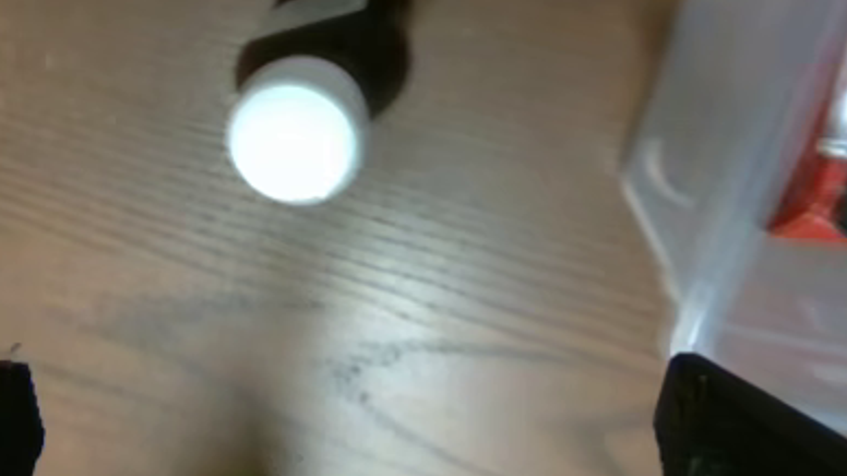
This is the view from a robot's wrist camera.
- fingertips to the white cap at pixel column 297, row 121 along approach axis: 70 mm
